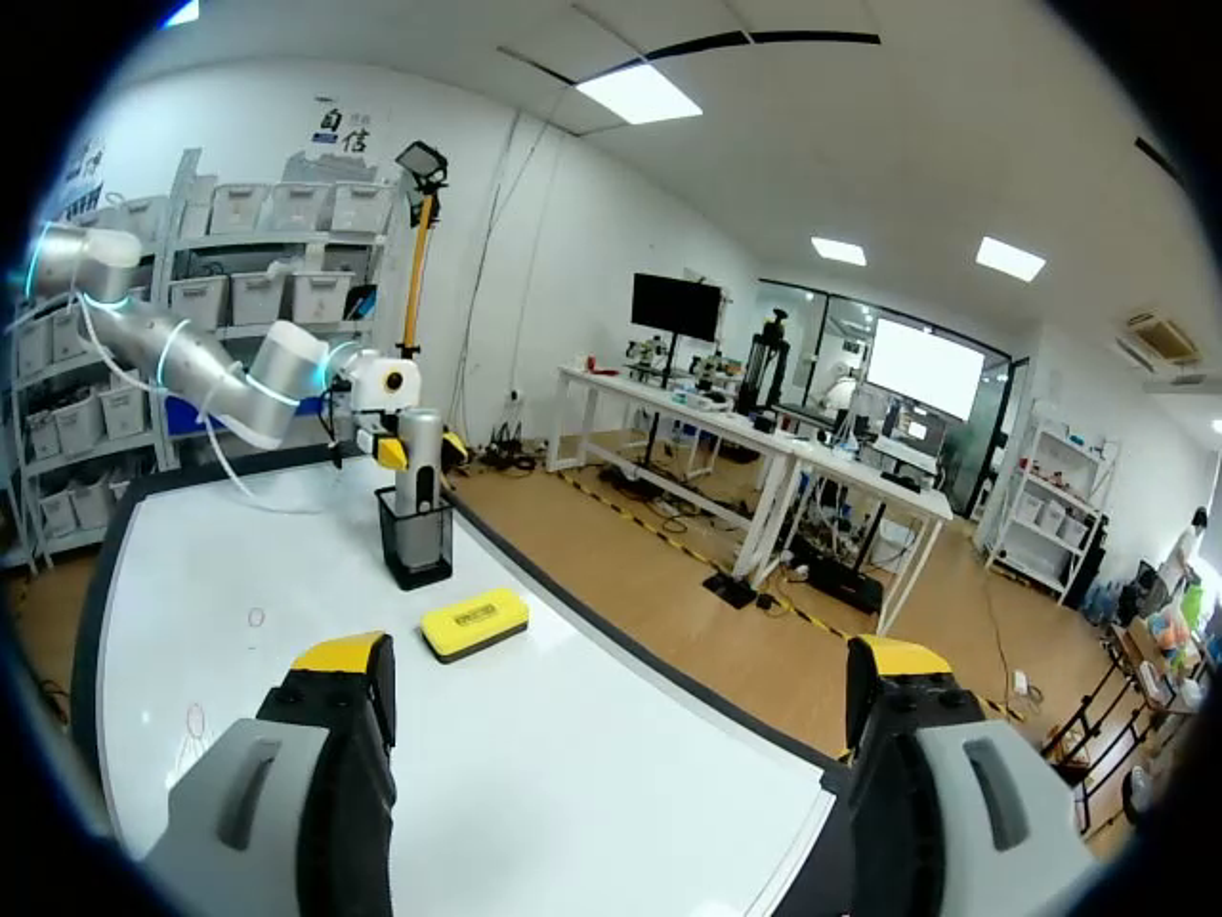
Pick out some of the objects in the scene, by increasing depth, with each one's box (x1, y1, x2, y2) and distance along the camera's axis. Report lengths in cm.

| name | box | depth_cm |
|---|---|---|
| yellow whiteboard eraser | [420, 588, 529, 663] | 33.0 |
| black mesh pen holder | [374, 487, 453, 590] | 39.6 |
| white storage bin | [330, 181, 391, 233] | 117.5 |
| white storage bin | [292, 271, 353, 323] | 121.9 |
| large white screen | [867, 319, 983, 420] | 145.8 |
| white desk | [546, 367, 792, 579] | 167.4 |
| black monitor | [630, 273, 722, 342] | 237.4 |

